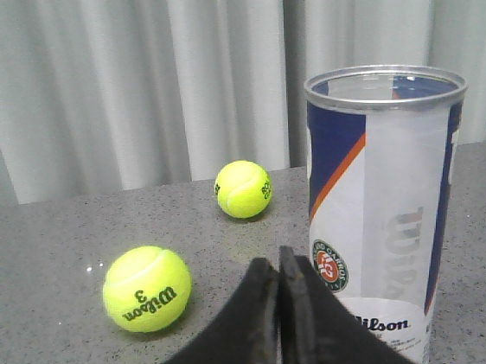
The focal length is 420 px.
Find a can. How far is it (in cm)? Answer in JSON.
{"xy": [383, 121], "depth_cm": 17.8}
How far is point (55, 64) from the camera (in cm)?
53.4
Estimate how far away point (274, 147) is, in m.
0.62
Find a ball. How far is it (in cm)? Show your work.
Pixel: (149, 281)
Edges: (103, 289), (190, 289)
Size in the image = 190 - 103 = 87 px
Real size ≈ 6.5 cm
Distance from the camera = focal length · real size / size in the image = 420 · 6.5 / 87 = 31.4 cm
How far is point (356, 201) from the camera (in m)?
0.20
